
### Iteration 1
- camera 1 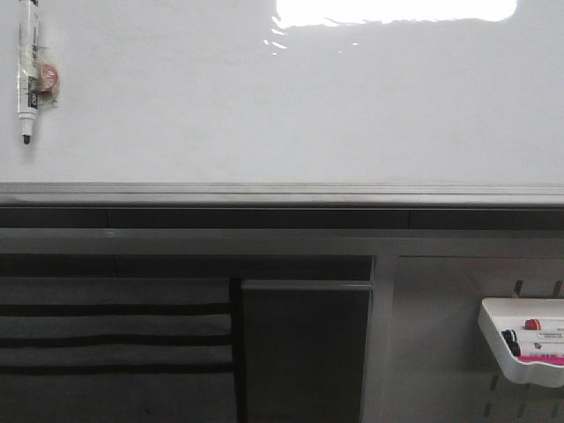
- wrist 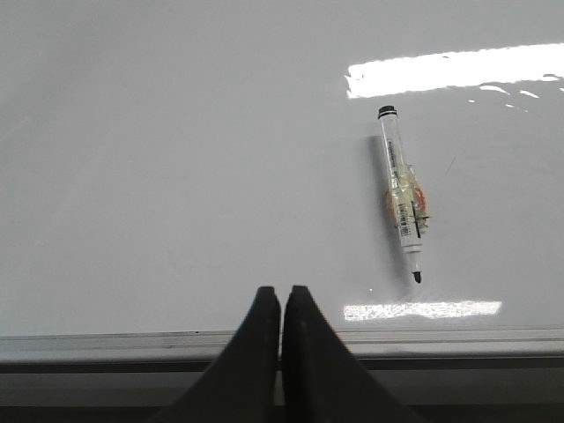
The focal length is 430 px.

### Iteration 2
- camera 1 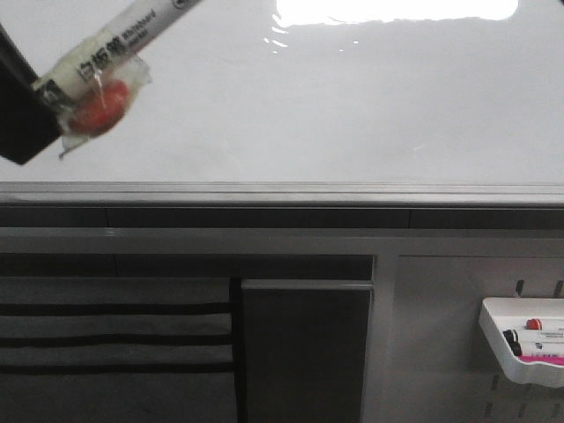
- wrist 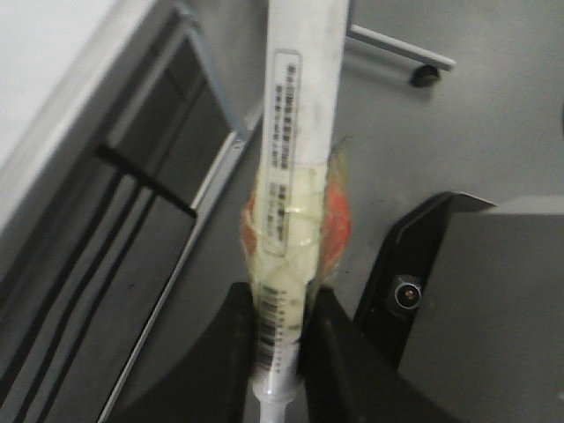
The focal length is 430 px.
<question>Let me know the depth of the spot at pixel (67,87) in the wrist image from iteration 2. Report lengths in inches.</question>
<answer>10.0 inches.</answer>
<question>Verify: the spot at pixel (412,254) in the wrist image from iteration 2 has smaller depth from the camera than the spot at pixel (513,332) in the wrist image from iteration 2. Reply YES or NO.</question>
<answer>NO.</answer>
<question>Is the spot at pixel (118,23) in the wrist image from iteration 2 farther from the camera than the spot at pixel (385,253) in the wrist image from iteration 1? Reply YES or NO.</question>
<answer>NO.</answer>
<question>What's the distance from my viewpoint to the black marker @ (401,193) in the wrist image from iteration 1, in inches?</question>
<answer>12.7 inches.</answer>
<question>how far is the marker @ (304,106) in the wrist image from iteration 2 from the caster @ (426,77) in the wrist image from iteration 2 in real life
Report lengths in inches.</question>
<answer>43.0 inches.</answer>
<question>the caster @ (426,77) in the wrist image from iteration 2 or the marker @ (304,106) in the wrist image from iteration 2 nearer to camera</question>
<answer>The marker.</answer>
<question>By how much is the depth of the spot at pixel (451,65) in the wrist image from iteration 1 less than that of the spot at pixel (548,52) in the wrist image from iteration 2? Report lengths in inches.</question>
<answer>28.9 inches.</answer>
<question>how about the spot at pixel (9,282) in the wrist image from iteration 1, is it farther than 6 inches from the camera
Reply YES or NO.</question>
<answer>YES.</answer>
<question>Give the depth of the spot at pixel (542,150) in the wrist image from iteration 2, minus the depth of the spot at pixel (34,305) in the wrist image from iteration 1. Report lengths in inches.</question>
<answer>28.4 inches.</answer>
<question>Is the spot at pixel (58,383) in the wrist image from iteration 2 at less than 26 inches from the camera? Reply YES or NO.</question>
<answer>YES.</answer>
